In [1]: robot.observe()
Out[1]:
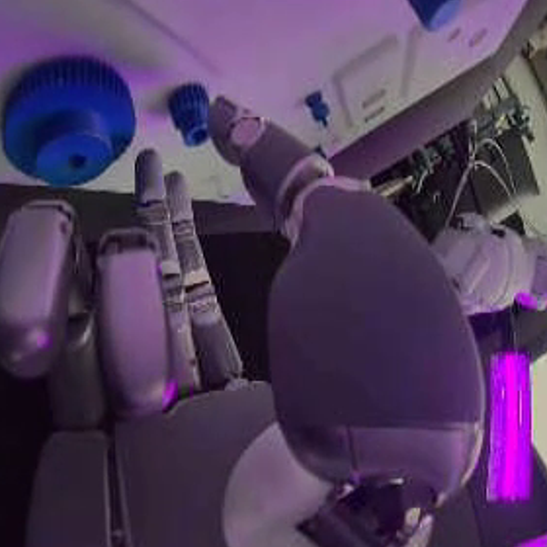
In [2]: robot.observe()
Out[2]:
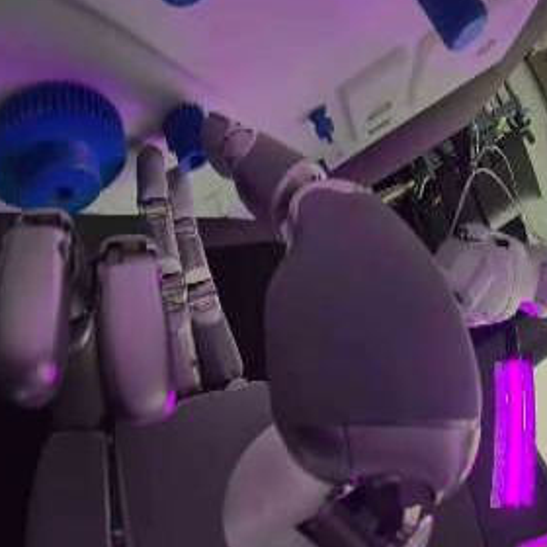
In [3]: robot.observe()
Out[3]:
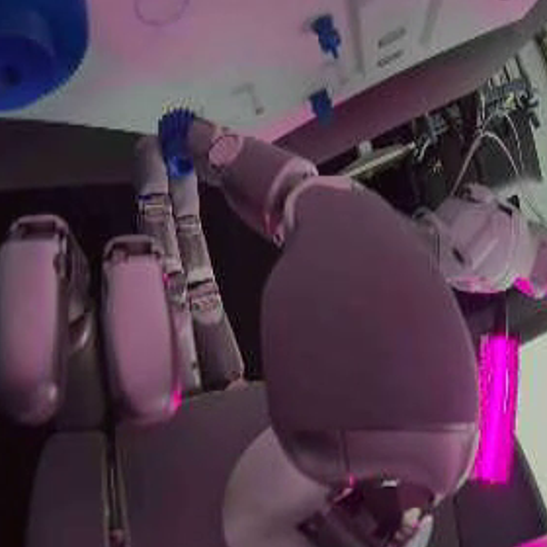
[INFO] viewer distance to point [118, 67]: 0.100 meters
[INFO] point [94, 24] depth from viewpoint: 0.070 meters
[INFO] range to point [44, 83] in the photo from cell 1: 0.060 meters
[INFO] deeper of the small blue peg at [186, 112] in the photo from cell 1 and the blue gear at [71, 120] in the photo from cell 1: the small blue peg
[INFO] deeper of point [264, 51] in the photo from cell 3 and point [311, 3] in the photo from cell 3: point [264, 51] in the photo from cell 3
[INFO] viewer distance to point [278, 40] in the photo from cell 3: 0.138 meters
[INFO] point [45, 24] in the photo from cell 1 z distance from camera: 0.049 meters
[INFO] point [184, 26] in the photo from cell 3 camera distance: 0.097 meters
